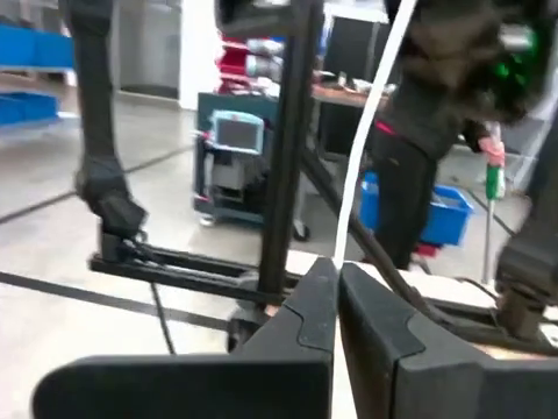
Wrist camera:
Question: Give the depth of the surface at 244,163 relative to the camera. Measure in metres.
Answer: 2.44m.

Question: Give the depth of the surface at 30,377 relative to the camera. Measure in metres.
Answer: 1.30m.

Question: Give the depth of the surface at 197,334 relative to the camera. Measure in metres.
Answer: 1.56m.

Question: Give the depth of the surface at 259,345 relative to the camera. Measure in metres.
Answer: 0.06m.

Question: Give the depth of the surface at 223,127 relative to the camera. Measure in metres.
Answer: 2.22m.

